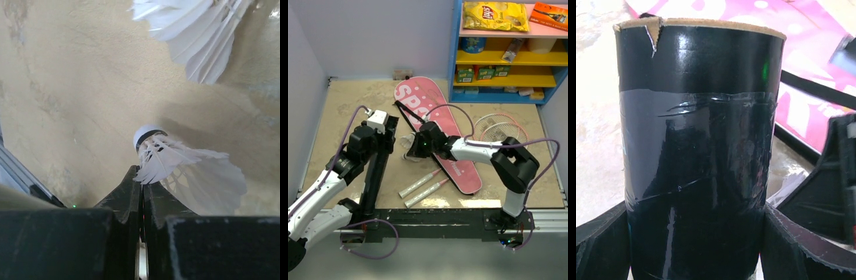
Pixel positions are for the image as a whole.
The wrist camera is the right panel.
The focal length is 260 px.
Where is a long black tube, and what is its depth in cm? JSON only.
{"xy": [701, 167], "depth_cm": 8.9}
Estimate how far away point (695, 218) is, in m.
0.095
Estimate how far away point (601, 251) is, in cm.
9.8
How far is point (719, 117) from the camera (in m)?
0.085
